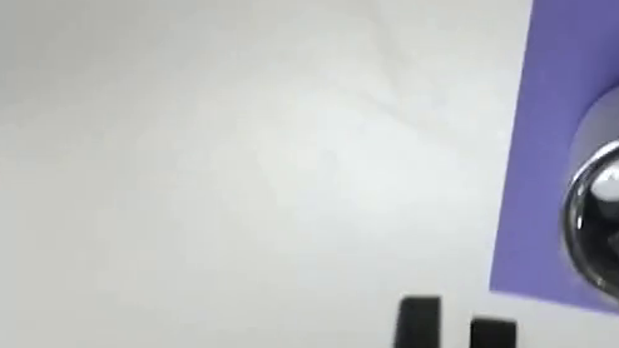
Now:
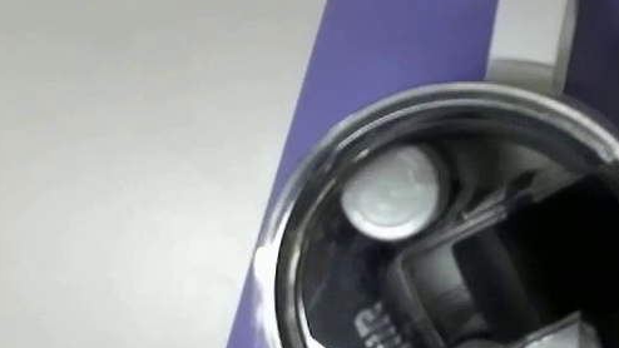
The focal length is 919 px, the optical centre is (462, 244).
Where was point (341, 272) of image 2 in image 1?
[594, 218]
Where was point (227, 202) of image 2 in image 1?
[484, 163]
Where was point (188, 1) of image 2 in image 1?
[445, 52]
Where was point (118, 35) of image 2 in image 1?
[405, 77]
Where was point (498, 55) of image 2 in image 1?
out of view
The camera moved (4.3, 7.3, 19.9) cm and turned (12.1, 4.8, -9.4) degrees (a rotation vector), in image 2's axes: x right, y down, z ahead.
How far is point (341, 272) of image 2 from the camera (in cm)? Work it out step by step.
Match in image 1: (594, 218)
Lens distortion: small
Without the rotation = (594, 218) rotated by (-12.1, -4.8, 9.4) degrees = (504, 429)
Disparity in x = 504 - 341 = 163 px
Pixels from centre = 504 - 462 = 42 px
Depth = (focal length * move right - pixels from centre * move ahead) / disparity = (919 * 4.3 - 42 * 19.9) / 163 = (3951.7 - 835.8) / 163 = 3115.9 / 163 = 19.1 cm
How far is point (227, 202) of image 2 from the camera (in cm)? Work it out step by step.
Match in image 1: (484, 163)
Lens distortion: small
Without the rotation = (484, 163) rotated by (-12.1, -4.8, 9.4) degrees = (404, 355)
Disparity in x = 404 - 227 = 177 px
Pixels from centre = 404 - 462 = -58 px
Depth = (focal length * move right - pixels from centre * move ahead) / disparity = (919 * 4.3 - (-58) * 19.9) / 177 = (3951.7 - (-1154.2)) / 177 = 5105.9 / 177 = 28.8 cm
